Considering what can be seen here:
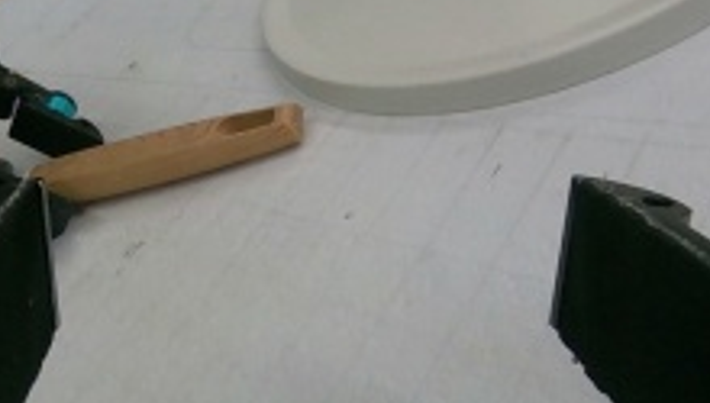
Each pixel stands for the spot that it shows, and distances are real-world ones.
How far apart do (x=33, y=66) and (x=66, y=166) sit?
0.189 metres

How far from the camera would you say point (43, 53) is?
1.388ft

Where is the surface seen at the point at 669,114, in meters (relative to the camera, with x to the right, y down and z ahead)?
(0.079, -0.022, 0.196)

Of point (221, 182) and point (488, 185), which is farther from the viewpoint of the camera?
point (221, 182)

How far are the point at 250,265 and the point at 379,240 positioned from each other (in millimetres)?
42

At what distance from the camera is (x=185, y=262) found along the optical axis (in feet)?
0.747

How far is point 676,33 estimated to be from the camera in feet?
0.692

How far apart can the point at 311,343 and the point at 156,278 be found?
0.069m

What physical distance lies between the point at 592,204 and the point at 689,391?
26mm

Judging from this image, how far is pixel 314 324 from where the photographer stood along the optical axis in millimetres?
191

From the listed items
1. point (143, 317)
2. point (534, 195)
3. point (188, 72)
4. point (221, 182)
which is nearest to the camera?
point (534, 195)

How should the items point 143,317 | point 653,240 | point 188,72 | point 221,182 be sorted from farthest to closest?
1. point 188,72
2. point 221,182
3. point 143,317
4. point 653,240

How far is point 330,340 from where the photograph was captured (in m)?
0.185

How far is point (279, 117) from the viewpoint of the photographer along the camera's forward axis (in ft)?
0.795

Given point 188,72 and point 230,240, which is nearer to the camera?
point 230,240

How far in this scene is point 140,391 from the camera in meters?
0.196

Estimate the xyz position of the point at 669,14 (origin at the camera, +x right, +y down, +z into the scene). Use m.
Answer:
(0.084, -0.051, 0.208)

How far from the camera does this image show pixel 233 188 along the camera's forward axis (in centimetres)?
24.5

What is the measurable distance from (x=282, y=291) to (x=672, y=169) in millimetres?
104

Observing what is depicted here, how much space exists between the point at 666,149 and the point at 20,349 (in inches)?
6.35

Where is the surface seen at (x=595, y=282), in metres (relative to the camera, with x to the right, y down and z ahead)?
(0.031, 0.011, 0.100)

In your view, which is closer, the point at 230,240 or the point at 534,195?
the point at 534,195

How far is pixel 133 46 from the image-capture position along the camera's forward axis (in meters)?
0.370
